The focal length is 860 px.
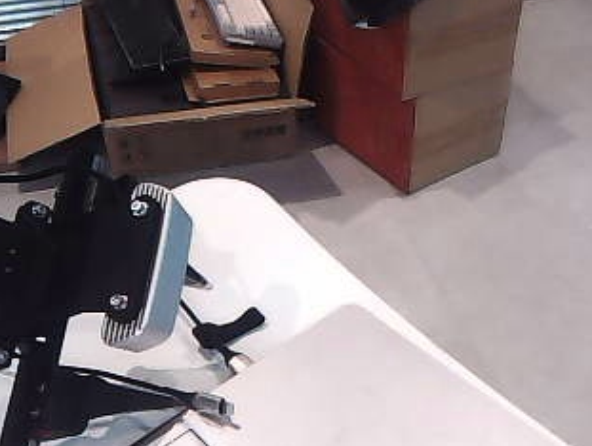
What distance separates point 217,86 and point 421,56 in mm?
448

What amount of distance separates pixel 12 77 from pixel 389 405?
174.7 centimetres

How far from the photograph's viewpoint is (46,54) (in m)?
2.082

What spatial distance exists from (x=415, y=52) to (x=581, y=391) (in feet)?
2.253

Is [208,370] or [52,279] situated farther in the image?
[208,370]

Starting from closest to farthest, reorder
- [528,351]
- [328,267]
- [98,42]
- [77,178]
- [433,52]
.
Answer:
[77,178] → [328,267] → [528,351] → [433,52] → [98,42]

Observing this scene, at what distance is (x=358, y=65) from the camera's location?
5.856 ft

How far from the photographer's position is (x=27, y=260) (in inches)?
17.00

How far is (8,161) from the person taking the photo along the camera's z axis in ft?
6.102

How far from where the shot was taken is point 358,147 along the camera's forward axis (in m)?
1.917

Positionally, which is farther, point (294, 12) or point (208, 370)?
point (294, 12)

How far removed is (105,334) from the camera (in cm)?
38.6

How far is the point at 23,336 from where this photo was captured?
1.403ft

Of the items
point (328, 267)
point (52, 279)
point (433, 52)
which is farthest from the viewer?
point (433, 52)

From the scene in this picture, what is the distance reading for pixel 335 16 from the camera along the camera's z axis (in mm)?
1803

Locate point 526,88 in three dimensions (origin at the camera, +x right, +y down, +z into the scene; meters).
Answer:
(0.583, -0.340, 2.176)

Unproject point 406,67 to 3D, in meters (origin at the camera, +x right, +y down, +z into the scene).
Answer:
(0.208, -0.291, 1.632)

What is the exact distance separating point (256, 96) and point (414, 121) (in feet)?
1.173

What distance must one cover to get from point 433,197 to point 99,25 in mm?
895

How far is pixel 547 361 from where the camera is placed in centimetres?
144.1

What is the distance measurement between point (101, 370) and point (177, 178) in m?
1.358

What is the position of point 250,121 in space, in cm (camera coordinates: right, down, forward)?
(-9.4, -21.2, 183.7)

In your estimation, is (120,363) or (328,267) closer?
(120,363)
